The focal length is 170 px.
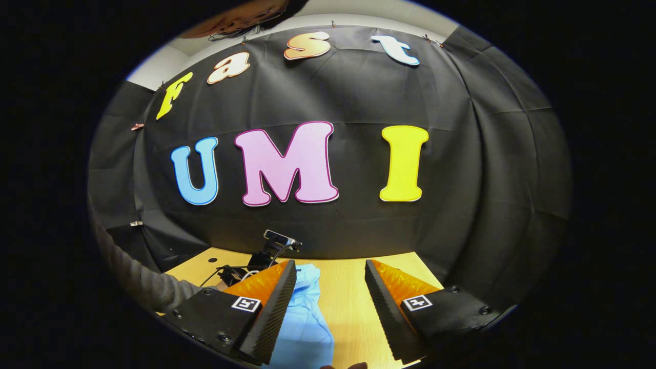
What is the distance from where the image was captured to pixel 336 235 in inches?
23.33

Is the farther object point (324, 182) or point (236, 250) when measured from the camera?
point (236, 250)

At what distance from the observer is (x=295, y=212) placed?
559 millimetres

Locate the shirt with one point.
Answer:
(305, 328)

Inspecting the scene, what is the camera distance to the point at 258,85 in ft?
1.439

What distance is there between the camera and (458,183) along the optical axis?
502 mm

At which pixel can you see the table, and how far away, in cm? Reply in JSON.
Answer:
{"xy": [348, 287], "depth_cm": 45.8}

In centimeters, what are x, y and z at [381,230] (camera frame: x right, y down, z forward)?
(20.0, 17.9, 58.4)

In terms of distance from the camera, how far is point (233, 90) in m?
0.438

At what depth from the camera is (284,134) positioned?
1.566ft

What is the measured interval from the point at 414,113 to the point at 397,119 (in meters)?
0.079

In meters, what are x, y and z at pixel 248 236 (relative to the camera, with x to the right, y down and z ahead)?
(-0.333, 0.224, 0.604)

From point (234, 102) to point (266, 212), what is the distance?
48.3cm

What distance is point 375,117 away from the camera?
0.460 m

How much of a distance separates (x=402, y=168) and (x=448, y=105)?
1.257ft

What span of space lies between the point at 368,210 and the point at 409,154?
0.849 ft

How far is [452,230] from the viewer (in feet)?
1.834
